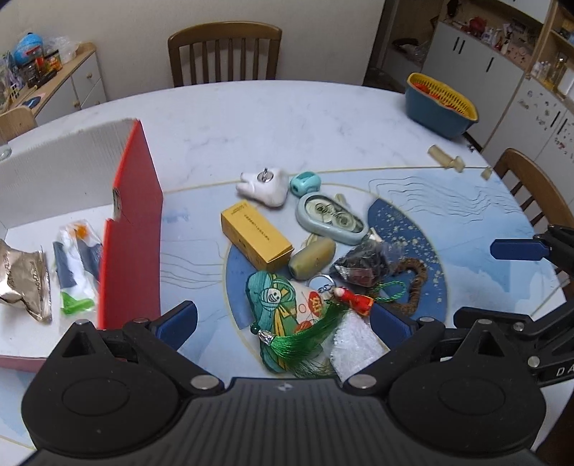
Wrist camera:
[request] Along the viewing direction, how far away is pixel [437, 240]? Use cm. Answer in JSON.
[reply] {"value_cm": 30}
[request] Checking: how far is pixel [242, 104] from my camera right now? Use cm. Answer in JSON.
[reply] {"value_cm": 43}
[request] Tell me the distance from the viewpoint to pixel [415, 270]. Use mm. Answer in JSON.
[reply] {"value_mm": 270}
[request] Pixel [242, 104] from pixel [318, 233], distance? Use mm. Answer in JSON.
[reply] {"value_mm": 292}
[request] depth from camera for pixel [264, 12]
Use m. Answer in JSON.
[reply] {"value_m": 0.81}
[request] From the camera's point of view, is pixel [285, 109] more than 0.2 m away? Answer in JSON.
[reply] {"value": true}
